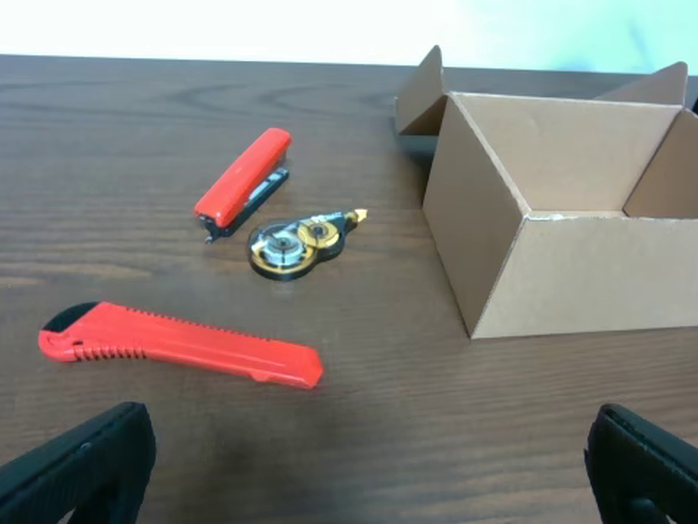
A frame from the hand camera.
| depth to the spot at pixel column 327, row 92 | 52.6 centimeters. |
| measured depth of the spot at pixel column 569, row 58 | 64.4 centimeters. |
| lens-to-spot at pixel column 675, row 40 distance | 65.1 centimeters. |
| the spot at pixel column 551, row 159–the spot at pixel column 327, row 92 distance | 26.7 centimeters. |
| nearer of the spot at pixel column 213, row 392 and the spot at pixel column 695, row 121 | The spot at pixel column 213, row 392. |
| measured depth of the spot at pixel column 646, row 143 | 35.9 centimeters. |
